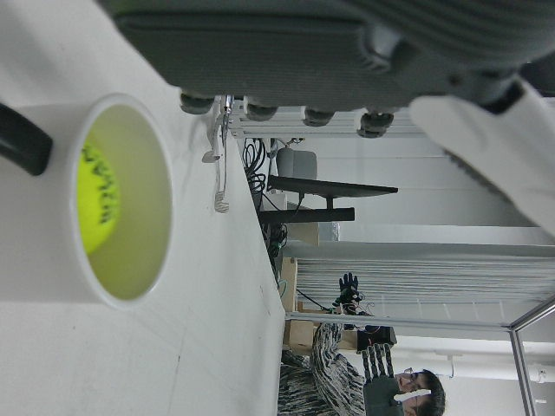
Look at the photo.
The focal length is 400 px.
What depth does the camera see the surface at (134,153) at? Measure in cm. ~21 centimeters.
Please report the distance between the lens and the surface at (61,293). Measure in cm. ~16 centimeters.
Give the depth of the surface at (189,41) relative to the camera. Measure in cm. ~9 centimeters.
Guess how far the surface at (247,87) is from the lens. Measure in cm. ~10 centimeters.
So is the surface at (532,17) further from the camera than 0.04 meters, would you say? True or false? True.
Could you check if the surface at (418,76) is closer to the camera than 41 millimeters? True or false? False.
